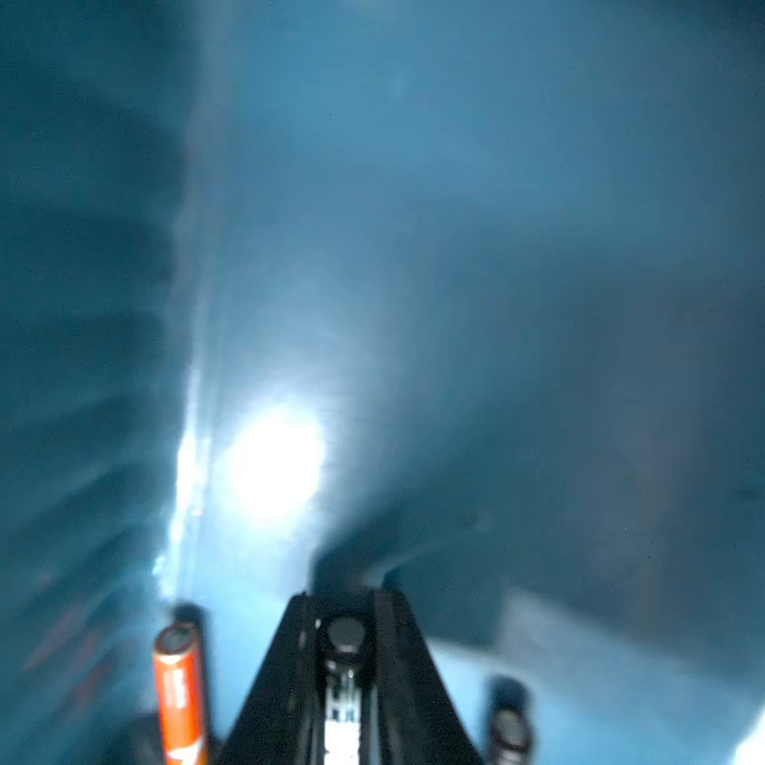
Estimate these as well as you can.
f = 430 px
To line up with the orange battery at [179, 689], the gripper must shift left.
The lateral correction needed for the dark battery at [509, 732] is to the right.
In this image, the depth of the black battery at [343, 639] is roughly 84mm.
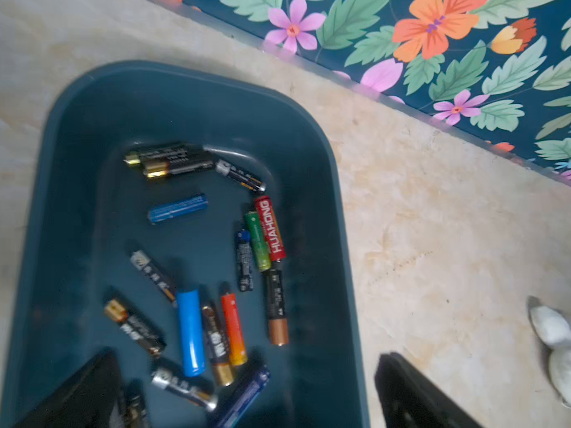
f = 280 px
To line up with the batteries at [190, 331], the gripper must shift left.
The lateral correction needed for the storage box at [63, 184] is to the left.
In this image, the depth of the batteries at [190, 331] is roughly 178mm.
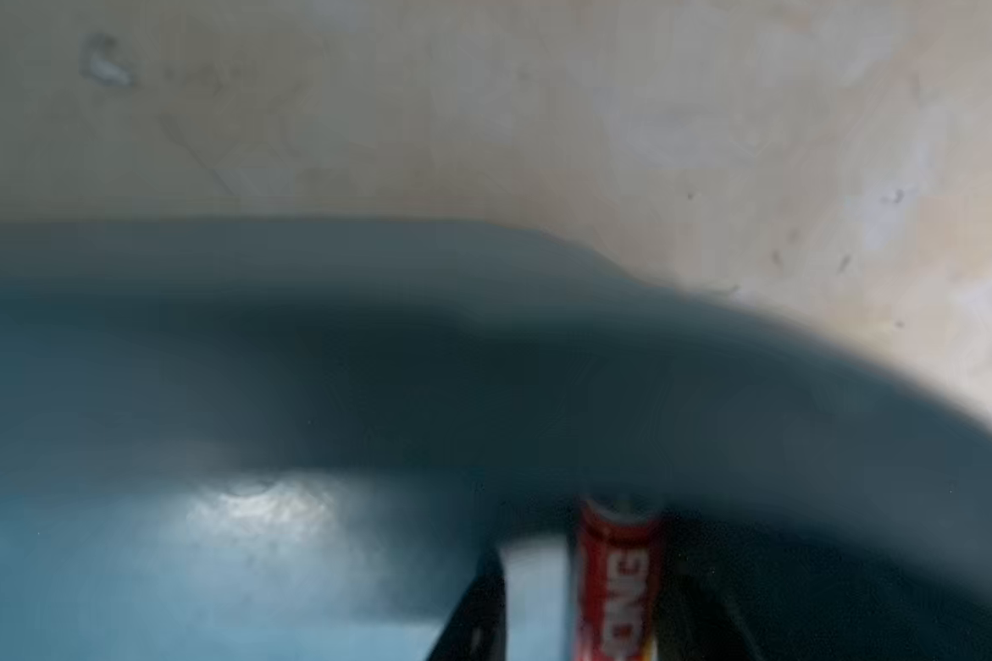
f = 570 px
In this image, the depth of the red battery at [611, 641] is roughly 87mm.
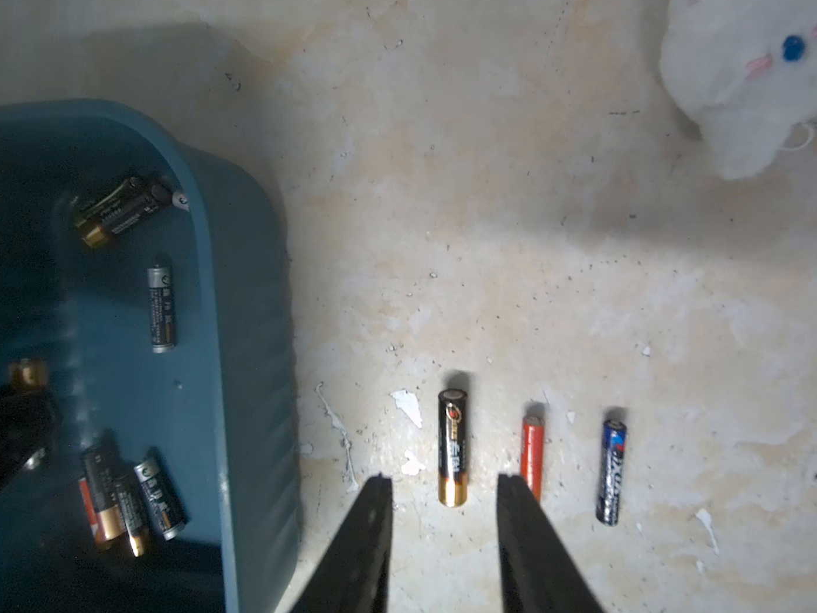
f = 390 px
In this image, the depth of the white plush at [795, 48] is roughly 122mm.
